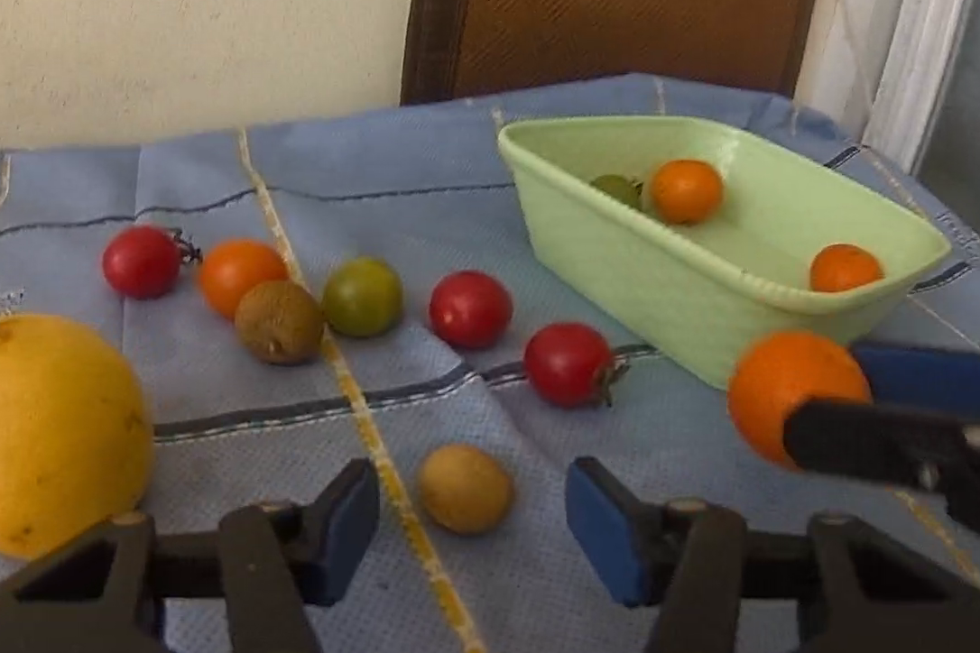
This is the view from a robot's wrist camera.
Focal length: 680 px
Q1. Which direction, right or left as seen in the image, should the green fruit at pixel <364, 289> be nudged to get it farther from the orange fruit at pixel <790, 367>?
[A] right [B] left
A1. B

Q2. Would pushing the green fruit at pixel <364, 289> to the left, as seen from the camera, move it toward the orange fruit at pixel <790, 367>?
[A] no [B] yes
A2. A

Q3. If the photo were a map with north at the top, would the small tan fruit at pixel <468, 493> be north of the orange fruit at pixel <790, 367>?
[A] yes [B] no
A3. B

